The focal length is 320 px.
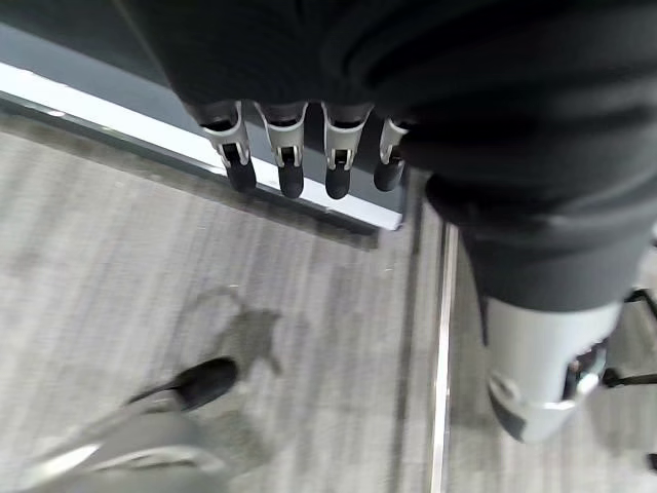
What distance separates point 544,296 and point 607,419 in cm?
120.8

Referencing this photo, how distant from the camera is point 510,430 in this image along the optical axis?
0.09 metres

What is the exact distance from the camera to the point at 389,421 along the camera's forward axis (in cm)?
69.4

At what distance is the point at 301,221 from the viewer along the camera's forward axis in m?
0.73

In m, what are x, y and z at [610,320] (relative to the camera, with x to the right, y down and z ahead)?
(0.059, 0.012, 0.069)

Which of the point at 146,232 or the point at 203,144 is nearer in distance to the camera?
the point at 203,144

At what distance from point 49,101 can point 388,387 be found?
77.7cm

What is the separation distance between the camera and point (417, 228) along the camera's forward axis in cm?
85.1

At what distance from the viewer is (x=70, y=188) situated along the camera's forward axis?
1.895 ft

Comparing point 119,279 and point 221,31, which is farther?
point 119,279

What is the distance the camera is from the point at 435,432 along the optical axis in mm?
564

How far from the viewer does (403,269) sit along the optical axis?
2.633 feet

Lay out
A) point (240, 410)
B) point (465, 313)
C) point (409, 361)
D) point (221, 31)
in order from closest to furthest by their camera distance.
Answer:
1. point (221, 31)
2. point (240, 410)
3. point (409, 361)
4. point (465, 313)

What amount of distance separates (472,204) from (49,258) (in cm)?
69.9

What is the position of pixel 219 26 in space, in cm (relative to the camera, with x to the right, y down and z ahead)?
(-2.2, -4.6, 6.2)

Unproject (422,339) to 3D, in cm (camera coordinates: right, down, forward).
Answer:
(20.9, 17.9, 77.4)

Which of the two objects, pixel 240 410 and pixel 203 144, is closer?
pixel 203 144

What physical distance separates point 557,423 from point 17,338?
702 mm

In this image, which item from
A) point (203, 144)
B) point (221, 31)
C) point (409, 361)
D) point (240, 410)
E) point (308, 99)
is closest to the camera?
point (221, 31)

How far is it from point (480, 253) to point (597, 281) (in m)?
0.02

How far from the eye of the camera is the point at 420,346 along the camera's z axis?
0.77 metres

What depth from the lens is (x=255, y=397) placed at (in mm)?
609

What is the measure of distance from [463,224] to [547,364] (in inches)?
1.51
